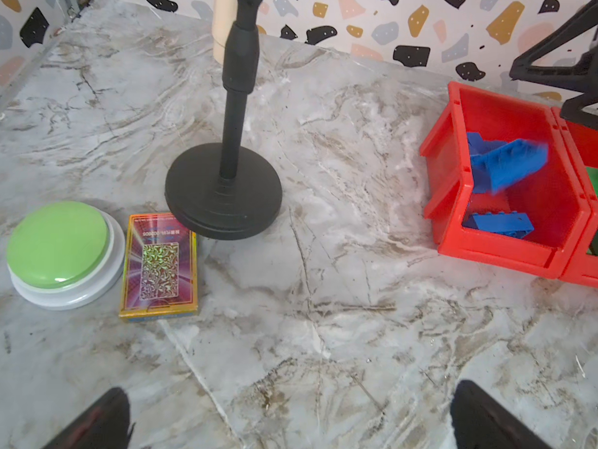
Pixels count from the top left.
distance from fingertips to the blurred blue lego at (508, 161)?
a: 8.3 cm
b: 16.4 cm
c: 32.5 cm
c

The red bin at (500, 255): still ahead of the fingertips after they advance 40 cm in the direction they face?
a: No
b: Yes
a

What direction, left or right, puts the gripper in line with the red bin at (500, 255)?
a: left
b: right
b

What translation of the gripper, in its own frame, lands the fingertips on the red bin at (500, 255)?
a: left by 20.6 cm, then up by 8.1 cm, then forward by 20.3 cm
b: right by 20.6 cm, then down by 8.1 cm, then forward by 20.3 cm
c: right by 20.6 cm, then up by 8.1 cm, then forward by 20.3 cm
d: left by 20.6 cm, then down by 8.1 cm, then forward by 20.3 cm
b

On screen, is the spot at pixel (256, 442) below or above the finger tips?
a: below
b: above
a

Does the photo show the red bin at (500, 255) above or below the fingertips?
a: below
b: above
b

